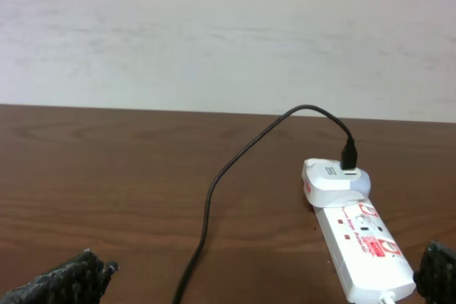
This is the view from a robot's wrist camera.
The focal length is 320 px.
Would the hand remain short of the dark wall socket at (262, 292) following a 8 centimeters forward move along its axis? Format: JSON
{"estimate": null}
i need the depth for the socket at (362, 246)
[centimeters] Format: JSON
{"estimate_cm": 30.6}
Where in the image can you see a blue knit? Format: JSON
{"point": null}
